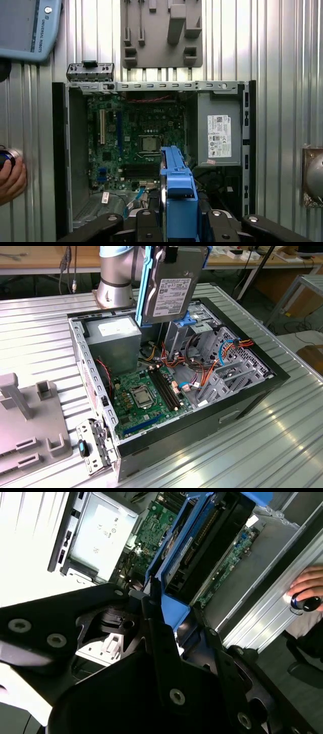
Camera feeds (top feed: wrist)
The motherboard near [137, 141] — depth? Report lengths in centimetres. Close to 50.4 cm.
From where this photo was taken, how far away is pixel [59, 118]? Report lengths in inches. 13.7 in, roughly.
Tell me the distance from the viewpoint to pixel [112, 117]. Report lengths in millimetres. About 500 mm.
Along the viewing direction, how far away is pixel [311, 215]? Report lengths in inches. Roughly 20.9 in.
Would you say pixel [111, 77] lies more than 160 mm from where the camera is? yes
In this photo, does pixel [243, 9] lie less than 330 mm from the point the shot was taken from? no
